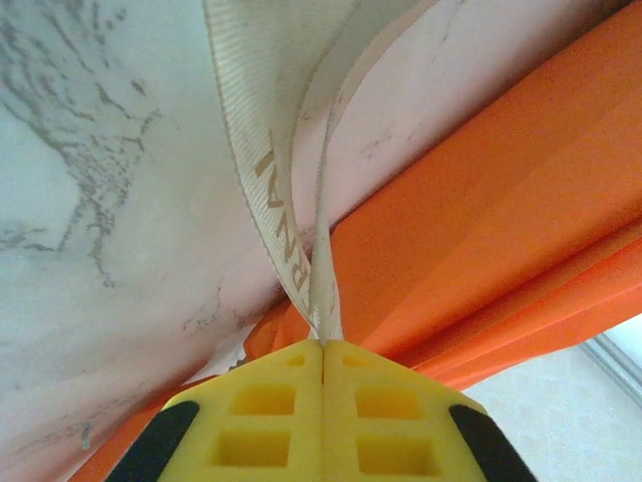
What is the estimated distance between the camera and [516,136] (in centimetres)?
12.4

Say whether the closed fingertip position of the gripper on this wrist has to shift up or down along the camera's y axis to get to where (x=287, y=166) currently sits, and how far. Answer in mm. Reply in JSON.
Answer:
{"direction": "up", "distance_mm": 46}

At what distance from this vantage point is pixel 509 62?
0.136m

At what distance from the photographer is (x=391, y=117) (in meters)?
0.113

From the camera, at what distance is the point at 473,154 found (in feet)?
0.427

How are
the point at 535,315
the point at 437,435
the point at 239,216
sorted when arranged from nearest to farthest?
the point at 437,435 → the point at 239,216 → the point at 535,315

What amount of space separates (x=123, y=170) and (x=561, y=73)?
0.131m

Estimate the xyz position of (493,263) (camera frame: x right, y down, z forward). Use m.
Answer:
(0.053, 0.007, 0.120)

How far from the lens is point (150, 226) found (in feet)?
0.271

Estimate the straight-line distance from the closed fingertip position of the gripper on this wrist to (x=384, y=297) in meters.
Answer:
0.043

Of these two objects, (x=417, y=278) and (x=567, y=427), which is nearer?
(x=417, y=278)

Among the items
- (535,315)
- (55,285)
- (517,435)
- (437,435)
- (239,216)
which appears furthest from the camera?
(517,435)

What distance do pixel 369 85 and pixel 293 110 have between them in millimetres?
24

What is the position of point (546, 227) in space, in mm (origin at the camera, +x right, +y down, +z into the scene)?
(66, -3, 114)

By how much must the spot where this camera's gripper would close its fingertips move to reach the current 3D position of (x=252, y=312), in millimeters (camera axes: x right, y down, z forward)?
(-31, 3, 78)

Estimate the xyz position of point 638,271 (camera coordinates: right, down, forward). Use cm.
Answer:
(8.9, 0.9, 10.8)

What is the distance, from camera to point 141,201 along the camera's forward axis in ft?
0.247

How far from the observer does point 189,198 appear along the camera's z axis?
0.084m

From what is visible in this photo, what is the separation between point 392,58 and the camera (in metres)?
0.091

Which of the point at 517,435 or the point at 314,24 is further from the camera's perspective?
the point at 517,435

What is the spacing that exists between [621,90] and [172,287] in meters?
0.139

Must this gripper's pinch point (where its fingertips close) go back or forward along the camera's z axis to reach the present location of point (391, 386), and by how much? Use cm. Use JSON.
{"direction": "back", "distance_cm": 2.4}

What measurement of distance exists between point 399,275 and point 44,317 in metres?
0.098

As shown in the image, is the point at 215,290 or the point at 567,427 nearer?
the point at 215,290

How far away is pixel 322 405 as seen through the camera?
6.6 centimetres

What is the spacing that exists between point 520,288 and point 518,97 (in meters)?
0.063
